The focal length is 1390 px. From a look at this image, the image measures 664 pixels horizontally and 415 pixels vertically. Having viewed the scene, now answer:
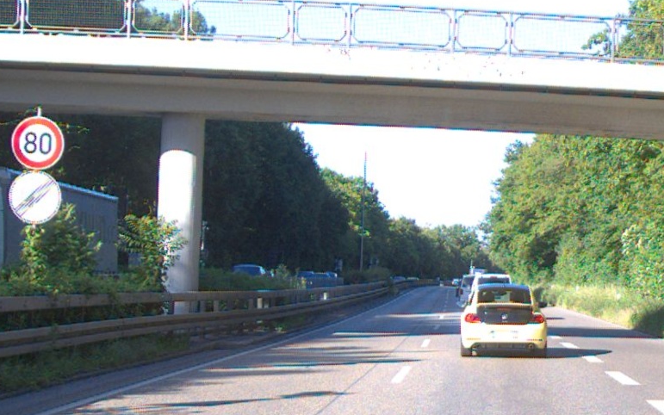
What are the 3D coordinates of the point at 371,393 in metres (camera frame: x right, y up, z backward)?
(0.54, -2.44, -19.13)

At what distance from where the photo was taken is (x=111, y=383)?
813 inches

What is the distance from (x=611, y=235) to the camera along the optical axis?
76.9 metres

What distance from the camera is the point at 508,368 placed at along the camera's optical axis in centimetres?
2502

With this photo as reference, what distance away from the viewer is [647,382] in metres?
21.4

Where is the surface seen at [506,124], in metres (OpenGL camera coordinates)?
(4.11, 1.88, -32.73)

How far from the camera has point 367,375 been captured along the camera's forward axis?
22.8 meters

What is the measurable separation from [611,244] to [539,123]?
155 feet

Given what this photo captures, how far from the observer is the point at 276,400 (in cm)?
1807

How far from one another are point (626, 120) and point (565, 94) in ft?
7.10

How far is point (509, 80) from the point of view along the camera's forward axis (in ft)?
101

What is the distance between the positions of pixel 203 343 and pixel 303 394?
42.9 feet

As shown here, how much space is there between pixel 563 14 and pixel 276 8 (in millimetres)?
6351

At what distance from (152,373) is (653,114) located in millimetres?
14727

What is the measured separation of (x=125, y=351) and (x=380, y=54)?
1000cm

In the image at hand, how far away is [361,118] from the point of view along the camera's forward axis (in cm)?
3299

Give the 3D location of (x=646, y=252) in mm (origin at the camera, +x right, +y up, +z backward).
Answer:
(14265, -1940, -62292)

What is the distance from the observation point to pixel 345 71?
3107 cm
